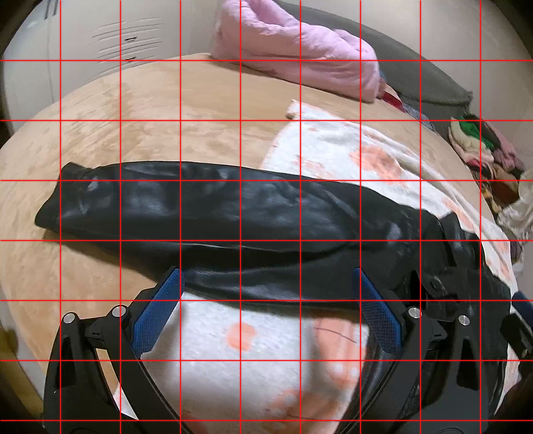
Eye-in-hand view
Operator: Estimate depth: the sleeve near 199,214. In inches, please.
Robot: 7.1
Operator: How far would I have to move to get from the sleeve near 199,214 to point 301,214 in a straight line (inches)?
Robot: 3.9
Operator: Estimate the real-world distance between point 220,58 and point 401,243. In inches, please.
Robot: 42.9
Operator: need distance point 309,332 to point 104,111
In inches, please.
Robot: 22.4
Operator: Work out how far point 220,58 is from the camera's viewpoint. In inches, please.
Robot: 31.8
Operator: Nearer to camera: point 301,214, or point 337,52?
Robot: point 301,214
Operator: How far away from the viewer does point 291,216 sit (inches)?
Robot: 7.9
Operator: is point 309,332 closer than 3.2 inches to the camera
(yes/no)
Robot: no
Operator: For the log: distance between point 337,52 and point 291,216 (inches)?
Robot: 31.4
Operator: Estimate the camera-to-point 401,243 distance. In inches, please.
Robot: 8.2
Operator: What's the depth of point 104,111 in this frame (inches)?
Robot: 12.9
